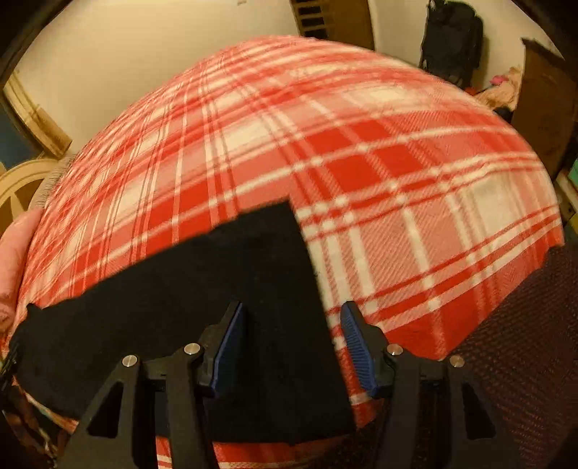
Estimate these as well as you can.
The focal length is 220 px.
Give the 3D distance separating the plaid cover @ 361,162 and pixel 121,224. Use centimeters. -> Approx. 26.1 cm
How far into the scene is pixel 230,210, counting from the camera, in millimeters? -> Approx. 163 mm
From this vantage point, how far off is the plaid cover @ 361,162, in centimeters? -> Approx. 15.4 cm
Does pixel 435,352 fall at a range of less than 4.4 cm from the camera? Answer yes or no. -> No
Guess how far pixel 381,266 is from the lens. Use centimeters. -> Approx. 11.9 cm
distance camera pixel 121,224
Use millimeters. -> Approx. 203 mm
